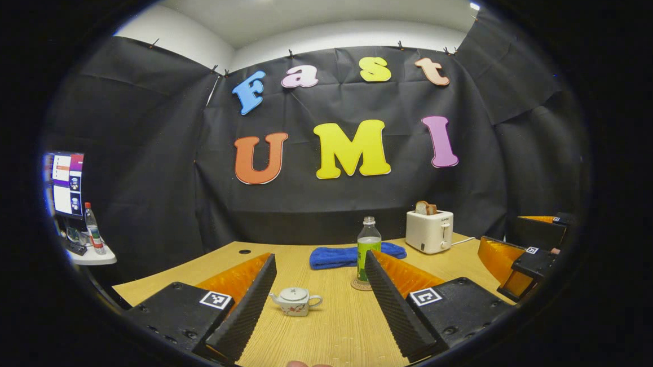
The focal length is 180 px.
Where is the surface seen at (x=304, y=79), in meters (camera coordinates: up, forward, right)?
(0.692, 0.890, -0.121)

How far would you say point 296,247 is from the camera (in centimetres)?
77.1

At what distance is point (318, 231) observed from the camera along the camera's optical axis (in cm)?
78.8

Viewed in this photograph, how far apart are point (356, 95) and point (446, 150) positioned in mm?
557

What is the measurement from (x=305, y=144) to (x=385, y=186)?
43.6cm

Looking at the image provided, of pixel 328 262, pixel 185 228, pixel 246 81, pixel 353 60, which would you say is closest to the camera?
pixel 328 262

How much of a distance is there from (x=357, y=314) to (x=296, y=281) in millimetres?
231

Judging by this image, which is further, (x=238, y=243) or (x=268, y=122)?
(x=268, y=122)

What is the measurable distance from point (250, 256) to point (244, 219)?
0.266 metres

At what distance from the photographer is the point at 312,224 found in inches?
31.15

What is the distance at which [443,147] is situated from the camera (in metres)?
0.712

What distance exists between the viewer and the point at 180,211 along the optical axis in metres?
0.718

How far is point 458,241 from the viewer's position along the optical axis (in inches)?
21.48

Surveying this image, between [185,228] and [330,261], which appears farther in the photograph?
[185,228]

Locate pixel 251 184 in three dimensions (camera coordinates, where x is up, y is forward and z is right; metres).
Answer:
(-0.004, 0.844, -0.375)

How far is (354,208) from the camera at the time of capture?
2.533 ft

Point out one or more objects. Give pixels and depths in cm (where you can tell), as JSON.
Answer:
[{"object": "small white teapot", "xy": [296, 301], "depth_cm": 25.0}, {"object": "green-labelled water bottle", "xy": [369, 247]}, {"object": "coaster", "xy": [361, 286], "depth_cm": 38.7}]

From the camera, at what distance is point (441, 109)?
0.736 m
